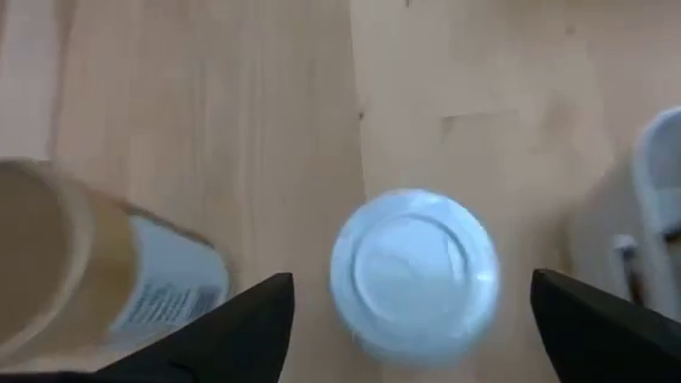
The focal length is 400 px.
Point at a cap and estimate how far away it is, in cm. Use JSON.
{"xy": [415, 273], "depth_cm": 10.1}
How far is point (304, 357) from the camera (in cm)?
19.8
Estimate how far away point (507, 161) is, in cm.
22.0
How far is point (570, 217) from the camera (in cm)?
20.4
